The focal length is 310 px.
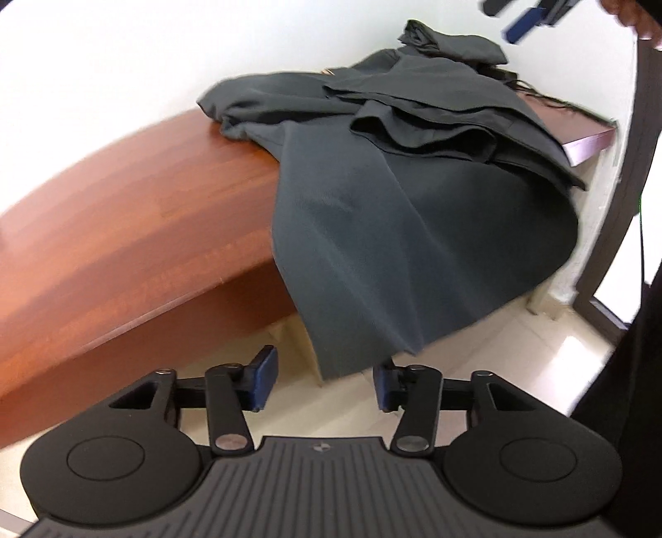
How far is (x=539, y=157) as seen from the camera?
182mm

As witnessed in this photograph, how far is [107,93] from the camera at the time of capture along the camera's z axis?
0.507 metres

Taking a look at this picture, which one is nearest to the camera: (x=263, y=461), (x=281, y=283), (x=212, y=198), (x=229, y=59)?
(x=263, y=461)

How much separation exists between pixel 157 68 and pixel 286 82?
0.463m

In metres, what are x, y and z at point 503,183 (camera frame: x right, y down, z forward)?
(0.140, -0.073, 0.199)

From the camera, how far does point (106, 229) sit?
0.229m

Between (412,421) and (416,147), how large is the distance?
0.221m

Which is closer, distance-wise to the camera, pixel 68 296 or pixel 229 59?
pixel 68 296

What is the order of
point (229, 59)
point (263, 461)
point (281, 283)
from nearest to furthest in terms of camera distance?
point (263, 461)
point (281, 283)
point (229, 59)

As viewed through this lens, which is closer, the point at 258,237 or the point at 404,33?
the point at 258,237

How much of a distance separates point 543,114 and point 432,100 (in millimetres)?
377

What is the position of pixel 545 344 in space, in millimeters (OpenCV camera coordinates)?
(832, 238, 901)

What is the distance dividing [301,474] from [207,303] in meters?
0.137

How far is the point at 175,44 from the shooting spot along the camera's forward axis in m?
0.523

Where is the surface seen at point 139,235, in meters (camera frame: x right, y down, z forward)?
(-0.142, -0.035, 0.210)

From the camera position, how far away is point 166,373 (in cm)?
9.2

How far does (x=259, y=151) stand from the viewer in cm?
29.7

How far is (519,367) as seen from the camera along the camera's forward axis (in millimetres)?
868

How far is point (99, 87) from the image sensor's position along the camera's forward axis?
1.593 feet

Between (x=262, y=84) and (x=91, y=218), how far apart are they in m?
0.277

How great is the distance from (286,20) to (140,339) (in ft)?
2.818

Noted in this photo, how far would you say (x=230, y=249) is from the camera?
186mm

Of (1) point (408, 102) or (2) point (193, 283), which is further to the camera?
(1) point (408, 102)
